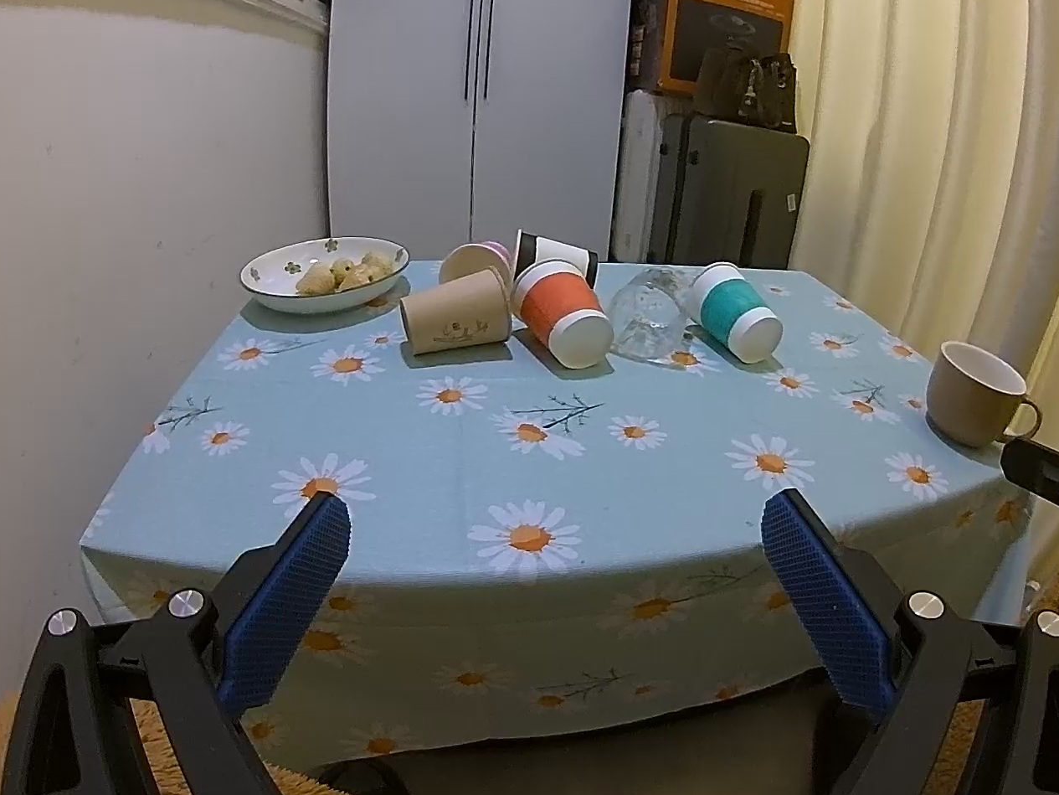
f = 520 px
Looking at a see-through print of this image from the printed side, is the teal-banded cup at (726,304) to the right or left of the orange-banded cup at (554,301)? right
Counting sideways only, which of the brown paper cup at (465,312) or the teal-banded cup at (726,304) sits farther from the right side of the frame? the brown paper cup
